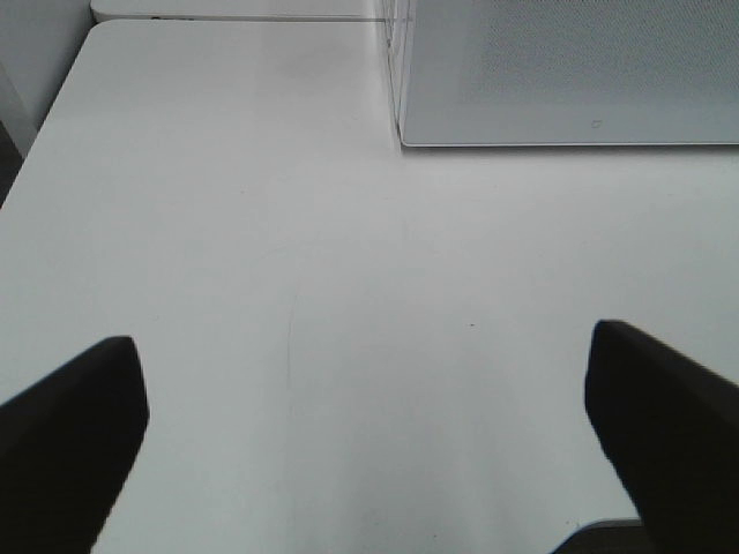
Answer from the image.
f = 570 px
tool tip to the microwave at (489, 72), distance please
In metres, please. My estimate: 0.432 metres.
